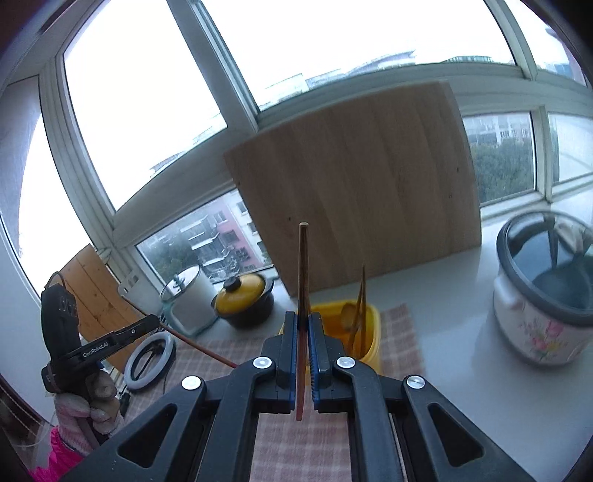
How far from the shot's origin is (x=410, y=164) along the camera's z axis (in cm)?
41.3

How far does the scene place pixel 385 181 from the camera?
443 millimetres

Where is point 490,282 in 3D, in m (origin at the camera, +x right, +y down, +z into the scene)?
(0.414, 0.054, 0.360)

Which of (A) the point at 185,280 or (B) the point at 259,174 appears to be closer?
(B) the point at 259,174

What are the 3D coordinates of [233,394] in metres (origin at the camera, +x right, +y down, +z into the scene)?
(-0.021, 0.043, 0.061)

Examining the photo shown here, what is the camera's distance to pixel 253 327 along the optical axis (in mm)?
576

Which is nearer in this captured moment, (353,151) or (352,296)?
(353,151)

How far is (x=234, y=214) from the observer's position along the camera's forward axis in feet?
2.215

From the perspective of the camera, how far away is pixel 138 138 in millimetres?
521

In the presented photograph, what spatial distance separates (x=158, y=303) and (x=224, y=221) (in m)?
0.503

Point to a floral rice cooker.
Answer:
(545, 289)

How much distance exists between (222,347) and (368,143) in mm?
603

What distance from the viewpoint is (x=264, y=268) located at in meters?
0.769

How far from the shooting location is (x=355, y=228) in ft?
1.653

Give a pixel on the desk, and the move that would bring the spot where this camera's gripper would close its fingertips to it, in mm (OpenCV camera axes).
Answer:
(456, 334), offset (284, 102, 194)

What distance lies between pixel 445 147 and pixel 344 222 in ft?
0.970

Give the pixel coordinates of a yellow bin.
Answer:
(373, 334)

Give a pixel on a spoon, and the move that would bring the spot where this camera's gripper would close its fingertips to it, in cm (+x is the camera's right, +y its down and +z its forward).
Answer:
[348, 315], offset (7.3, 4.9, 19.6)

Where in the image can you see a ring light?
(150, 360)

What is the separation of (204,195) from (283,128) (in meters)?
0.287

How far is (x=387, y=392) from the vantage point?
66mm

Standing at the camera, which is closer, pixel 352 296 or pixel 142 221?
pixel 352 296
